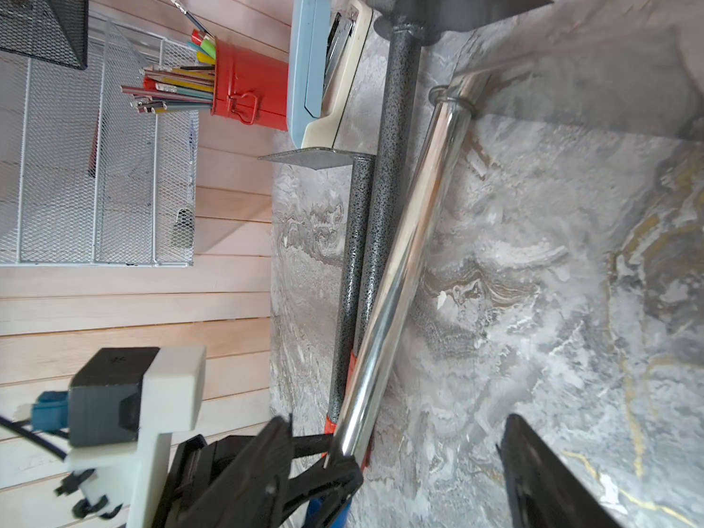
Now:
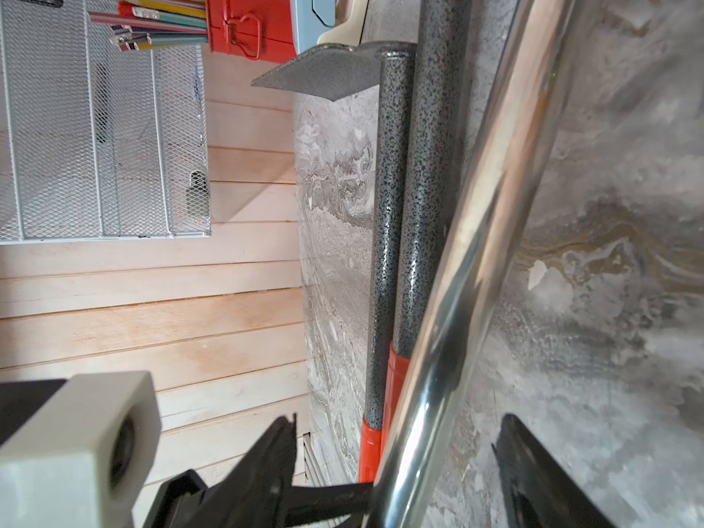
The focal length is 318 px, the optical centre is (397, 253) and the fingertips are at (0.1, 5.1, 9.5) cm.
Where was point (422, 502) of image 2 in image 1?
[365, 432]
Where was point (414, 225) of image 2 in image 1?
[371, 266]
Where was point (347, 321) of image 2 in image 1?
[314, 343]
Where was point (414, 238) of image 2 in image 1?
[370, 275]
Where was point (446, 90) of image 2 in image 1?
[392, 187]
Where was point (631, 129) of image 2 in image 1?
[480, 224]
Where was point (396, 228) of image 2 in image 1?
[359, 268]
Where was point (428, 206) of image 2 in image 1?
[379, 254]
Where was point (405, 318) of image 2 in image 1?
[362, 330]
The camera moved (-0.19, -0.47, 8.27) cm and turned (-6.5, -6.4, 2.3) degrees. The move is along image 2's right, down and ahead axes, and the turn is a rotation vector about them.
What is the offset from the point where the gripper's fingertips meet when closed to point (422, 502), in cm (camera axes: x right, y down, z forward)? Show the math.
Same point in image 1: (365, 432)
Lens distortion: small
With the camera's turn undone = (365, 432) rotated by (6.5, 6.4, -2.3) degrees = (408, 387)
Disparity in y = 387 - 502 = -115 px
Pixels from centre = 387 - 253 = 134 px
Depth = (focal length · move down - pixels from centre · move ahead) / disparity = (318 · (-0.47) - 134 · 8.27) / (-115) = (-149.46 - 1108.18) / (-115) = -1257.64 / (-115) = 10.9 cm
Right of the camera ≈ 0.9 cm
Down from the camera ≈ 7.9 cm
Offset = (right, down, depth) - fingertips = (0.9, 7.9, 10.9) - (0.1, 5.1, 9.5) = (0.8, 2.8, 1.4) cm
Between the fingers? no
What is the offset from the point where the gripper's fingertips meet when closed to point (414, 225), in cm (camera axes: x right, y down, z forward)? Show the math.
Same point in image 1: (371, 266)
Lens distortion: small
With the camera's turn undone = (371, 266) rotated by (6.5, 6.4, -2.3) degrees = (406, 230)
Disparity in x = 406 - 414 = -8 px, too small to triangulate
Depth by eye ≈ 15.4 cm
Right of the camera = (x - centre x) · depth / focal length = (414 - 397) · 15.4 / 318 = 0.8 cm
Down from the camera = (y - centre y) · depth / focal length = (225 - 253) · 15.4 / 318 = -1.4 cm
Offset = (right, down, depth) - fingertips = (0.8, -1.4, 15.4) - (0.1, 5.1, 9.5) = (0.7, -6.5, 5.9) cm
Between the fingers? no
